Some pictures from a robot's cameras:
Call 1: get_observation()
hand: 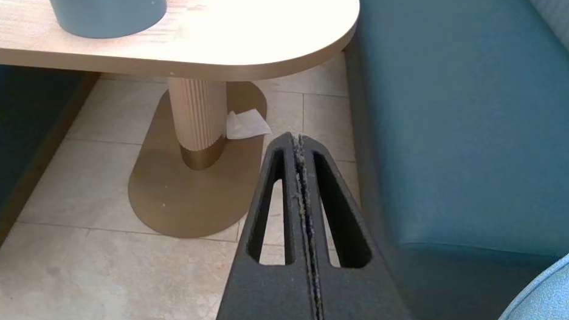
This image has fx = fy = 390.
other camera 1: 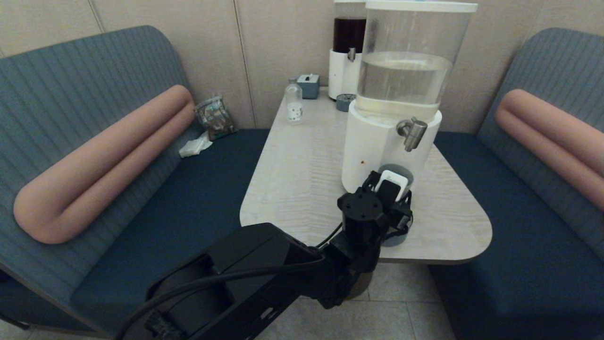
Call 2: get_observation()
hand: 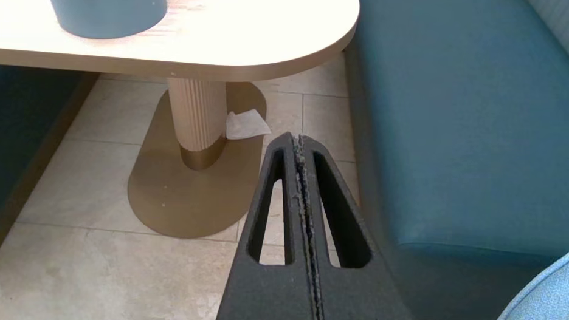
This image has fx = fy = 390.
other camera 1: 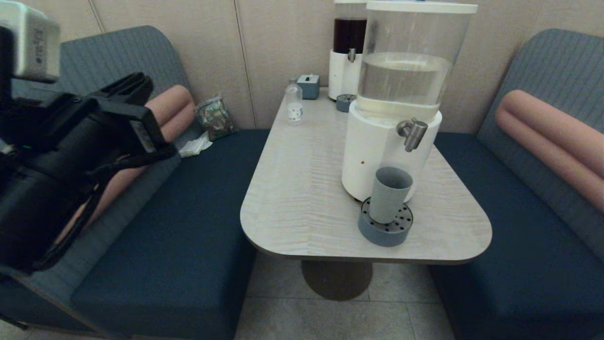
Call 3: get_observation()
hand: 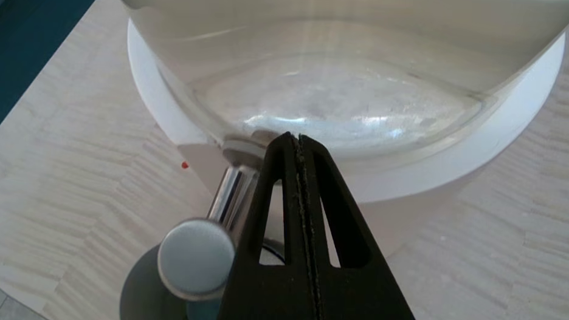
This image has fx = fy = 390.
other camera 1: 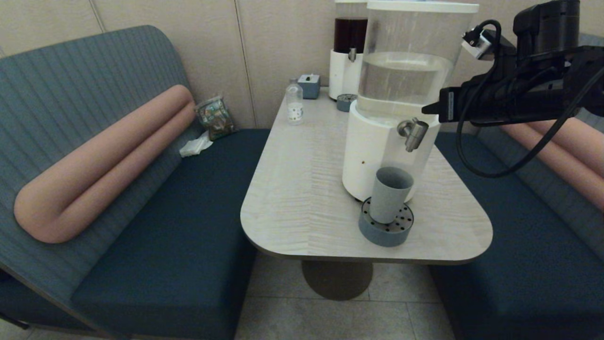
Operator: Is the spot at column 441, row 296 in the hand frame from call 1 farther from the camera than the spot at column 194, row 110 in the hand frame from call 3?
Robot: Yep.
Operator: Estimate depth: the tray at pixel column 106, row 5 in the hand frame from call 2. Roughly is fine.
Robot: 362 mm.
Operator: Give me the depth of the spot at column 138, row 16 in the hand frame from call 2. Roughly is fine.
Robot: 388 mm.
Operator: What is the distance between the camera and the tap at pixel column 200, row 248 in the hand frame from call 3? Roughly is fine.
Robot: 117 mm.
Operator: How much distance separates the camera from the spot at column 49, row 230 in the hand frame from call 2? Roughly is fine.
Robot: 1024 mm.
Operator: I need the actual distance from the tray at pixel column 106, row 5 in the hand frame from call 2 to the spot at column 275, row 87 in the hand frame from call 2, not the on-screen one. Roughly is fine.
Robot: 1197 mm.
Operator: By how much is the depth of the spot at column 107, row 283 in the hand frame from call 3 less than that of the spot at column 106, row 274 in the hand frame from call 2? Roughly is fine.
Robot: 588 mm.
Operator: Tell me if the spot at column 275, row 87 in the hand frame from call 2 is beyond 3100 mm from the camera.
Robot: Nope.
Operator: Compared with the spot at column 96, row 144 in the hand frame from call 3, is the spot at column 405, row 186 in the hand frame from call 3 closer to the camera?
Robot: Yep.
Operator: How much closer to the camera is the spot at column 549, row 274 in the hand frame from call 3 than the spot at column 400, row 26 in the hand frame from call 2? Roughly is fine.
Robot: 674 mm.
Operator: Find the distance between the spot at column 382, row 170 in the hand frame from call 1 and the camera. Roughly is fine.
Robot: 754 mm.
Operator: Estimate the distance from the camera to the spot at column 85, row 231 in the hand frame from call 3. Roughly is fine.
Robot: 403 mm.
